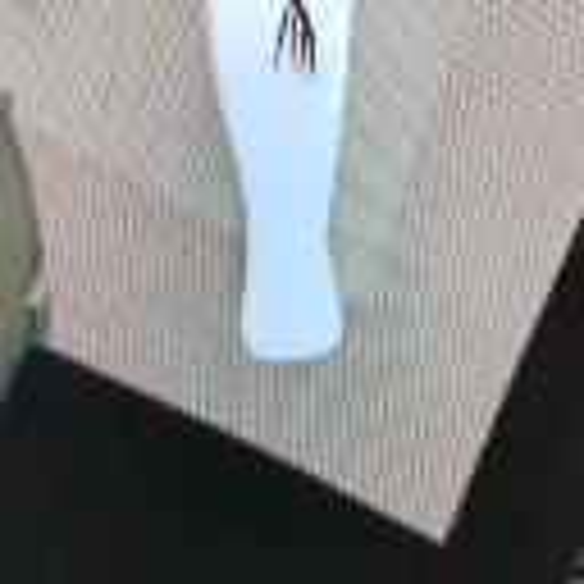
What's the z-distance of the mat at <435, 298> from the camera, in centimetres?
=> 13.6
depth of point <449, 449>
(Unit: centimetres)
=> 15.0
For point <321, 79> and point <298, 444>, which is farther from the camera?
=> point <298, 444>
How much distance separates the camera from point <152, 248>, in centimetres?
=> 12.7
